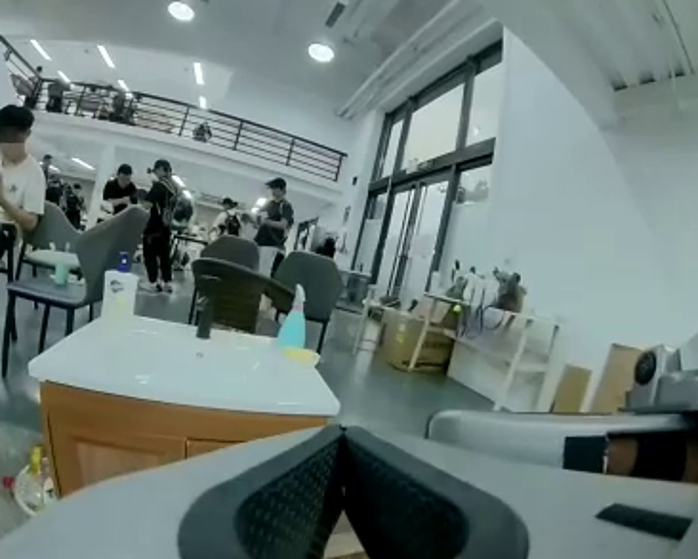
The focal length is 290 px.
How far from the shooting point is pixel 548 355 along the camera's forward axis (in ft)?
5.715

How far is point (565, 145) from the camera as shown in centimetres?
210.3

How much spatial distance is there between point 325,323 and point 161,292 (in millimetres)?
2383

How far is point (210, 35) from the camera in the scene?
4.342 m

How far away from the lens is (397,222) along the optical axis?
492.6 centimetres

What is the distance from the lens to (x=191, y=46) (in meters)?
4.399

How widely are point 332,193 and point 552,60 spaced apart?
5103 millimetres

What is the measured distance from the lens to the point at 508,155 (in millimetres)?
2683

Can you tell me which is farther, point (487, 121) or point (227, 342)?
point (487, 121)

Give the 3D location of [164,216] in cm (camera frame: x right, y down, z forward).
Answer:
(-205.7, -71.4, 284.4)

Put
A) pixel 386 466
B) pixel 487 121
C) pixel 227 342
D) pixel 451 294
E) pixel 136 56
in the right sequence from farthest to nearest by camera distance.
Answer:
pixel 136 56 → pixel 487 121 → pixel 451 294 → pixel 227 342 → pixel 386 466

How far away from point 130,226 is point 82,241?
7.85 inches

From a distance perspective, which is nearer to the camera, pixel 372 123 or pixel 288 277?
pixel 288 277

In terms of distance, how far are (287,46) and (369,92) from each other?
198.9 centimetres

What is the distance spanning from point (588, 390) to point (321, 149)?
616.8 centimetres

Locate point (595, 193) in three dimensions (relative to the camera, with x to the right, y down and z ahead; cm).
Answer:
(195.5, -68.0, 184.1)

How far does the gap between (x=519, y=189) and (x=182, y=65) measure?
21.674ft

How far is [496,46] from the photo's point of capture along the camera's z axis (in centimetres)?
330.0

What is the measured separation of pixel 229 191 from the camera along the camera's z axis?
551.9 centimetres

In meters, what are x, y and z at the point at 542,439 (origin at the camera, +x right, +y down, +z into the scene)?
(0.068, 0.056, 0.083)

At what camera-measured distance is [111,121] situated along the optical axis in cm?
430.3

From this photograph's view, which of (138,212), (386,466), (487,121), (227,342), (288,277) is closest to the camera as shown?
(386,466)

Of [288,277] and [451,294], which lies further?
[451,294]
